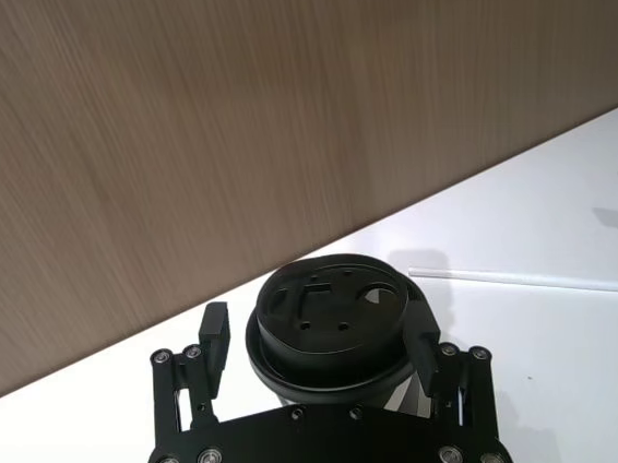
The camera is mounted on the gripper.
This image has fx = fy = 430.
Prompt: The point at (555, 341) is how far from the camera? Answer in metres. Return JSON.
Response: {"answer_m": 0.288}

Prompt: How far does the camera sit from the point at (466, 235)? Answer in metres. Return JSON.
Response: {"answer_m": 0.410}

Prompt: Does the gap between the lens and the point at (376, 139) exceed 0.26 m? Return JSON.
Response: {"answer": true}

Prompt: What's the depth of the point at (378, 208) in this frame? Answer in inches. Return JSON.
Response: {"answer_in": 17.9}

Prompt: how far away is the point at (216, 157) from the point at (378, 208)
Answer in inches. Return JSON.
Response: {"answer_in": 7.2}

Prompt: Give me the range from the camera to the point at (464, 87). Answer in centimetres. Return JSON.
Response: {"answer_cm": 44.5}

